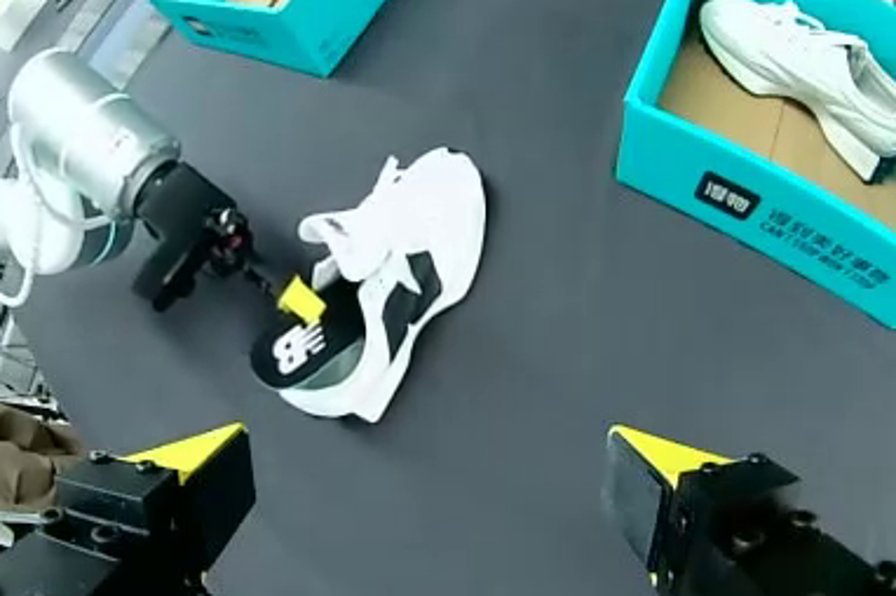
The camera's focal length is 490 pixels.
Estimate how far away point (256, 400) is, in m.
0.522
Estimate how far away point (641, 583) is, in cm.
35.8
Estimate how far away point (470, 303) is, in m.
0.486
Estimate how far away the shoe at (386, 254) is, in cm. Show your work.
Real span: about 28.2 cm
Edges: (286, 398), (457, 153)
Span in the image = sqrt((457 - 286)^2 + (398 - 153)^2) = 299 px
Distance = focal length * real span / span in the image = 490 * 28.2 / 299 = 46.2 cm
